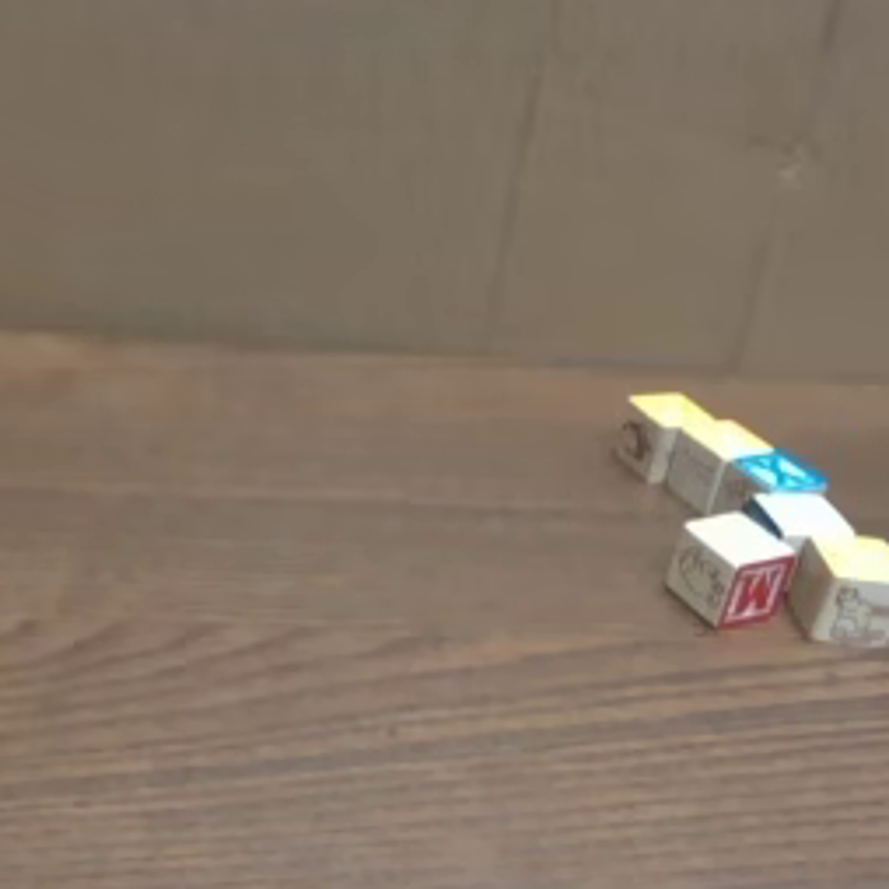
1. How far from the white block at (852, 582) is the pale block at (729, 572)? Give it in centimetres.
4.3 centimetres
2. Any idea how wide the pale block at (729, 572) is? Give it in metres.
0.045 metres
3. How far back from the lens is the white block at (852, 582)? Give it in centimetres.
41.2 centimetres
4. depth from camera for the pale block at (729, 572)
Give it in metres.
0.418 metres
